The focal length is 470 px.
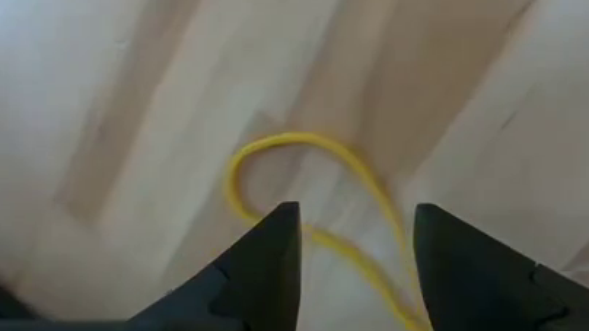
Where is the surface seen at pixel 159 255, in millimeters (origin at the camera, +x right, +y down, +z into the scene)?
(-43, 29, 154)

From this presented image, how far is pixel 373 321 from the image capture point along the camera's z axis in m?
0.14

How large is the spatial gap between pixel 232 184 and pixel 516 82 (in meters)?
0.08

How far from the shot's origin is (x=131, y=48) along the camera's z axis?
0.13 meters

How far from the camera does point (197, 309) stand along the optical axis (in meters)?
0.06

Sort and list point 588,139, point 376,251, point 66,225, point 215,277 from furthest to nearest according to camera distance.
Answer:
point 66,225 → point 376,251 → point 588,139 → point 215,277

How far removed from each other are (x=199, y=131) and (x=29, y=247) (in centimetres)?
8.3

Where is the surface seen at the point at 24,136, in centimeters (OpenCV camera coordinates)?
(-8.7, -1.0, 15.5)

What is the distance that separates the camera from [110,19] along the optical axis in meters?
0.13

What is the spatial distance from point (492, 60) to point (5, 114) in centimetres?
14.7

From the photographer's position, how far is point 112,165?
0.486 feet

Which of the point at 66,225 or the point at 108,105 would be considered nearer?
the point at 108,105

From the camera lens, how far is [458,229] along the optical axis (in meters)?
0.09

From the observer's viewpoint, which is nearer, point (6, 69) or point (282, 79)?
point (282, 79)

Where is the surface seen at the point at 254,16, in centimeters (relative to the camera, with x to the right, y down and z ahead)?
(-1.0, -3.8, 12.0)

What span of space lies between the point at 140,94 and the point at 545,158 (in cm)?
10.9

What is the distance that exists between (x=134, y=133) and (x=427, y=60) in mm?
87

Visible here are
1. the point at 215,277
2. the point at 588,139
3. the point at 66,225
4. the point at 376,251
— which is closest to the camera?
the point at 215,277

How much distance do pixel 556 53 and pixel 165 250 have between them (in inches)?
4.85

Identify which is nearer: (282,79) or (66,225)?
(282,79)

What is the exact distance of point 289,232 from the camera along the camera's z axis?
9.0 centimetres

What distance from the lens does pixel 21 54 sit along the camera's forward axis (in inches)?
5.70

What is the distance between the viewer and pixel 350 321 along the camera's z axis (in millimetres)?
141
